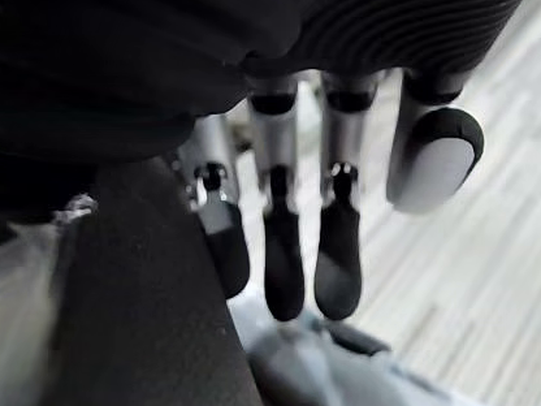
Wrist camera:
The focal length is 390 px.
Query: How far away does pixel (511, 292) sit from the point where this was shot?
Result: About 24.1 inches.
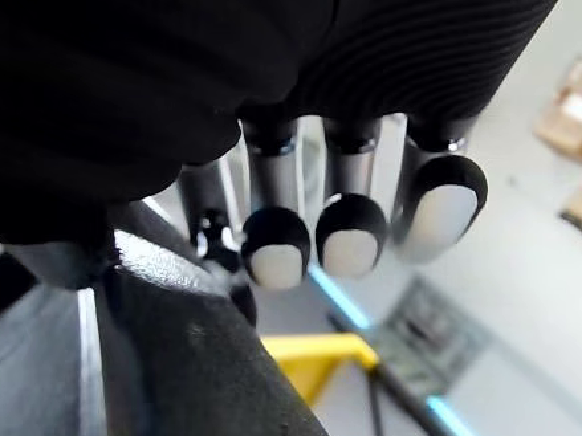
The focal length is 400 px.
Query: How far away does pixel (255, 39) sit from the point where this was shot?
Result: About 2.4 inches.
